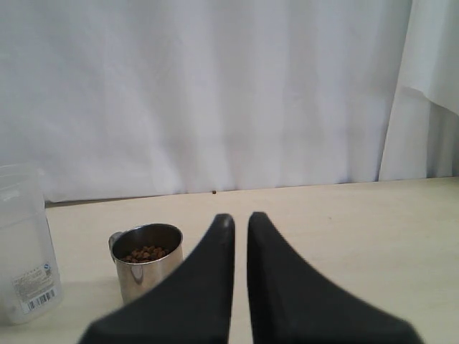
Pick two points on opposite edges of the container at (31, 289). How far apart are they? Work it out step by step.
True size ≈ 18.1 cm
Edge pixels: (12, 165), (34, 317)
Apparent size = √((34 − 12)² + (317 − 165)²) = 154 px
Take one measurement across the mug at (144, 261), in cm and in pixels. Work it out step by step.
True size ≈ 7.4 cm
Edge pixels: (116, 269), (181, 252)
Apparent size = √((181 − 116)² + (269 − 252)²) = 67 px
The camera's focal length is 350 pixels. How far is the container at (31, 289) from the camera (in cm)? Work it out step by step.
Depth = focal length × true size / apparent size = 350 × 18.1 / 154 = 41.1 cm
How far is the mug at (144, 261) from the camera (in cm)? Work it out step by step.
Depth = focal length × true size / apparent size = 350 × 7.4 / 67 = 38.7 cm
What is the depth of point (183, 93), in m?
0.657
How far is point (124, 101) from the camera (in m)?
0.653
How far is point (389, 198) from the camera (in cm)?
67.0
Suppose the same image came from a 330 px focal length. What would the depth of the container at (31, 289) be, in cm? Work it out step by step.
Depth = focal length × true size / apparent size = 330 × 18.1 / 154 = 38.8 cm
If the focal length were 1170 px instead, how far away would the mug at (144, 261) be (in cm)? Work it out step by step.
Depth = focal length × true size / apparent size = 1170 × 7.4 / 67 = 129.2 cm
